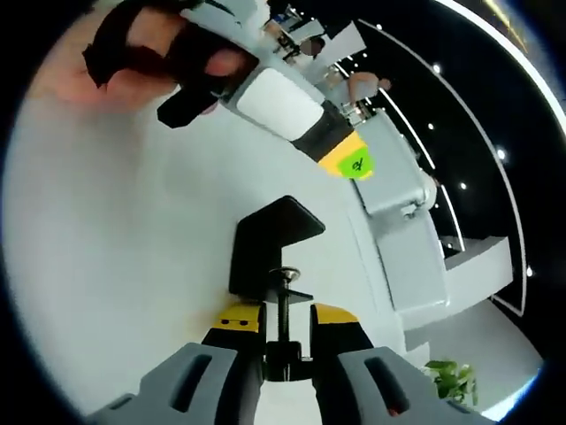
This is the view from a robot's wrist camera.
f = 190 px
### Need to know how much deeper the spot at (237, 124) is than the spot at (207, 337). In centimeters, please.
Something like 13.3 cm.

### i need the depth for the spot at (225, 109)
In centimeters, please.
18.5 cm, roughly.

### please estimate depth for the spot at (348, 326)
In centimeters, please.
I'd estimate 7.6 cm.

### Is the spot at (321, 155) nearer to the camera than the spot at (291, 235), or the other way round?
The spot at (321, 155) is closest.

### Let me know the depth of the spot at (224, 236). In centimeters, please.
The depth is 12.5 cm.

